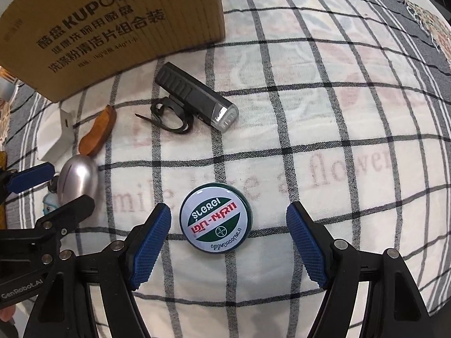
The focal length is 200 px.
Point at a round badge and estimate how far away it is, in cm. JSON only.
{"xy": [215, 220], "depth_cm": 12.2}
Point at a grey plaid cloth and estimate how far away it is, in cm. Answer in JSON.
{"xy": [355, 124], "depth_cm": 14.5}
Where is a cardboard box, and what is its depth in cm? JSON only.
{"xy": [117, 2], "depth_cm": 9.6}
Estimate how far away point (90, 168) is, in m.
0.138
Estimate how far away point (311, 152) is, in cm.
14.4
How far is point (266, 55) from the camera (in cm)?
16.8
